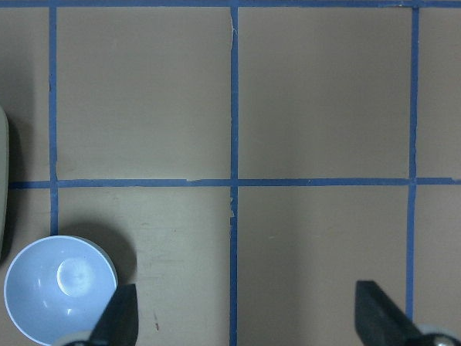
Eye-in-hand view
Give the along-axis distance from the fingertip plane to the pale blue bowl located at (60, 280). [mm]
The approach-axis offset between the TCP and the pale blue bowl is 299 mm.

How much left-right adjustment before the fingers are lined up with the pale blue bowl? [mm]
Seen from the wrist camera, the pale blue bowl is offset from the fingertips by 221 mm left.

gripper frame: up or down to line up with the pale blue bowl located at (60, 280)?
To aim directly at the pale blue bowl located at (60, 280), the end effector must shift, in its own frame, down.

